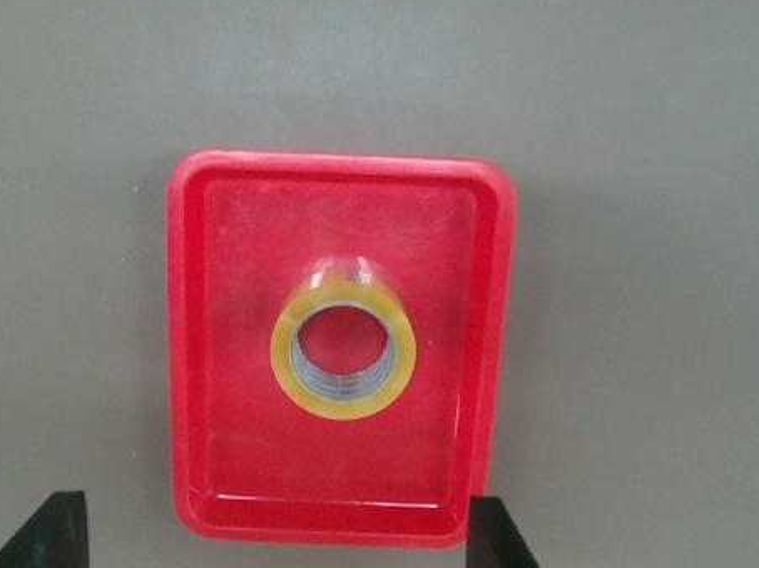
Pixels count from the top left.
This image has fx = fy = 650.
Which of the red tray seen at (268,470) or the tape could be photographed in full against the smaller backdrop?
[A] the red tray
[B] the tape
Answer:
B
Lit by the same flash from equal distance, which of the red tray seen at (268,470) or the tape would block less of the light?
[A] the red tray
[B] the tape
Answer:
B
